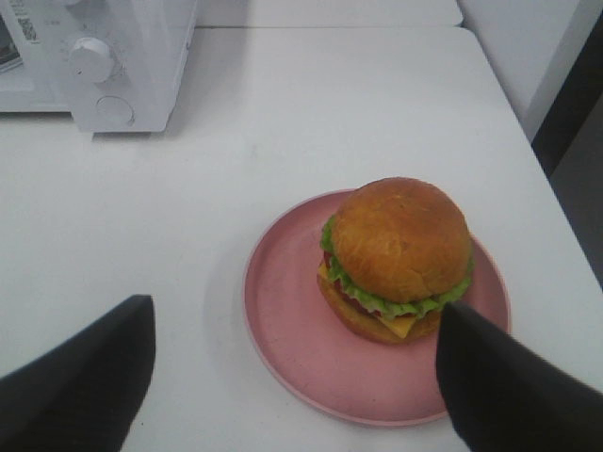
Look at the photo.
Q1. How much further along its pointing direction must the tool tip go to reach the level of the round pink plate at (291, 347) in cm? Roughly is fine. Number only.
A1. 19

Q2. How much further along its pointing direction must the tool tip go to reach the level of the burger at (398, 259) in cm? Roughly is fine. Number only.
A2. 17

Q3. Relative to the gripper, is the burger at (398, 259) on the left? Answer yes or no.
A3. No

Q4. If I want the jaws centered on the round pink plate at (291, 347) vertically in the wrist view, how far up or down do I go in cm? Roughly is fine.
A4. down by 15

